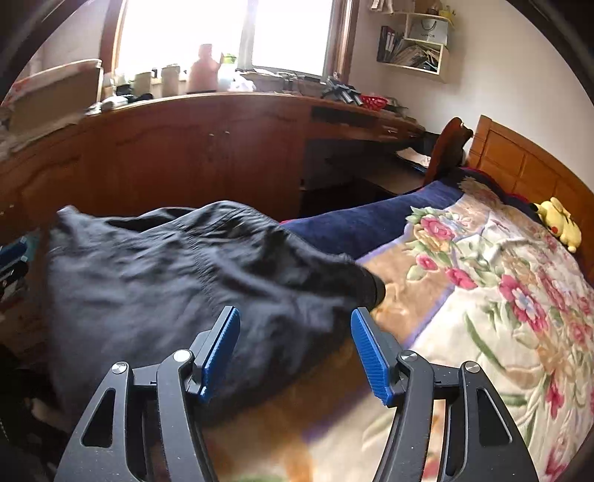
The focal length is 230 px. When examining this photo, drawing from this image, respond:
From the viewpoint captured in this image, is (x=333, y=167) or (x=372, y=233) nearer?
(x=372, y=233)

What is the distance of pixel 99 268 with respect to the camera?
151 mm

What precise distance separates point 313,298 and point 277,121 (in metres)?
0.780

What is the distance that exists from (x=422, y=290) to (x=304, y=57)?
5.017 ft

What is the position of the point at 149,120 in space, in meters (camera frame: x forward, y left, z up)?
(0.487, 0.432, 0.391)

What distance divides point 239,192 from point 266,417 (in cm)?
80.9

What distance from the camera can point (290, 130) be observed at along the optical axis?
820 millimetres

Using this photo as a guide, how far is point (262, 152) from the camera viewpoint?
2.648ft

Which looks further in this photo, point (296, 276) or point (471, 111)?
point (471, 111)

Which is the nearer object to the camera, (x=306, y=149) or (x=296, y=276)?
(x=296, y=276)

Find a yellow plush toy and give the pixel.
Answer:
[560, 222]

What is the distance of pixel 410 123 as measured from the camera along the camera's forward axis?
49.37 inches

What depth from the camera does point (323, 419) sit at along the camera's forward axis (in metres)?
0.173

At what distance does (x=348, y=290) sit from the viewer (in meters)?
0.211

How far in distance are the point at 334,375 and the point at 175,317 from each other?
0.161 m

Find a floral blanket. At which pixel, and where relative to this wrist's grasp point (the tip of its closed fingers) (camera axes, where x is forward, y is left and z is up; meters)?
(482, 296), offset (0.202, -0.354, -0.045)

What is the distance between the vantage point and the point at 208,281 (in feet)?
0.602

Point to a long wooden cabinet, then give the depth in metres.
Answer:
(185, 148), 0.618 metres

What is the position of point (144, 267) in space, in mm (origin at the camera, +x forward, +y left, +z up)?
(172, 135, -12)

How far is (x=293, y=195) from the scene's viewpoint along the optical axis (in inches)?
40.95
